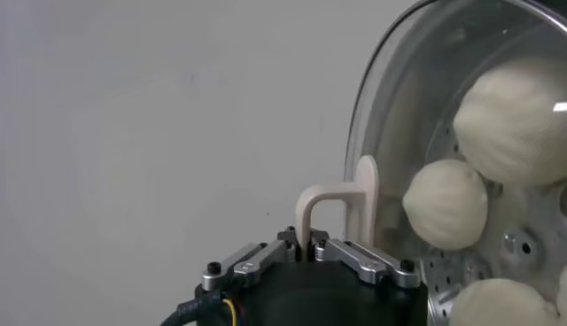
Query: Which is closest to the camera between the point at column 520, row 211 and the point at column 177, row 227?
Result: the point at column 520, row 211
Query: what is distance of the point at column 37, row 126 to the camera
(Unit: m)
Result: 0.483 meters
Query: Camera-wise, the point at column 516, row 135 or the point at column 479, row 303, which is closer?
Result: the point at column 516, row 135
Query: What's the range from the camera to the point at column 205, row 128? (Unit: m)
Result: 0.489 meters
